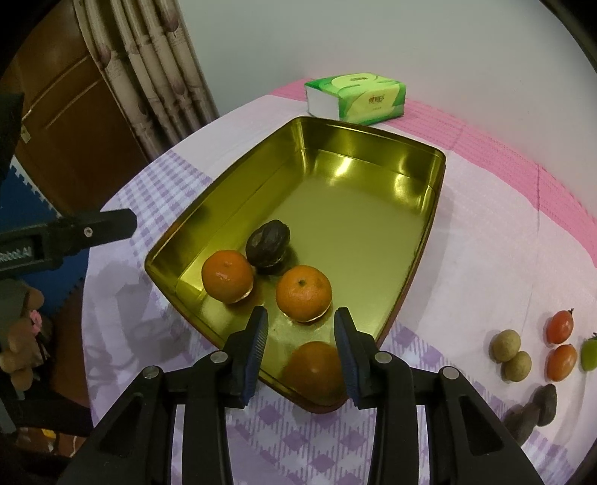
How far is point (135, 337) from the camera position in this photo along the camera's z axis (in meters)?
0.17

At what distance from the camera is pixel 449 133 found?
0.28 meters

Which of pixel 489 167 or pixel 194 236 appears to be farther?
pixel 489 167

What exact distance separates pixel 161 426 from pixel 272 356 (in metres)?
0.11

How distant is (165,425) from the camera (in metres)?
0.04

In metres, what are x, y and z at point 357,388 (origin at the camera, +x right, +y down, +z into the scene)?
(0.019, 0.047, 0.063)

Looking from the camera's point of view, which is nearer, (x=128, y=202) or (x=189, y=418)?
(x=189, y=418)

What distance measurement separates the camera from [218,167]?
29.7 cm

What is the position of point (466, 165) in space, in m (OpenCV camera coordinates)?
(0.219, -0.104, 0.235)

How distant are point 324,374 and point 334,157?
23.0 cm

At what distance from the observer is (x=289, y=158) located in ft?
0.88

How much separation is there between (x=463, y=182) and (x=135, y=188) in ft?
1.62

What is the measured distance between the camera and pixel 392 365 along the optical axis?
0.07 meters

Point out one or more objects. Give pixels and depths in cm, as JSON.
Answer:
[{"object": "gold tray", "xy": [373, 243], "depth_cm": 19.1}, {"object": "orange", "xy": [315, 368], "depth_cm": 12.8}]

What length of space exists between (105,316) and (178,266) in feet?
0.42

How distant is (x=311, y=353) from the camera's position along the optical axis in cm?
13.7

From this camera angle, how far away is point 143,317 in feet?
0.60

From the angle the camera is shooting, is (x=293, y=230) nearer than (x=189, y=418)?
No
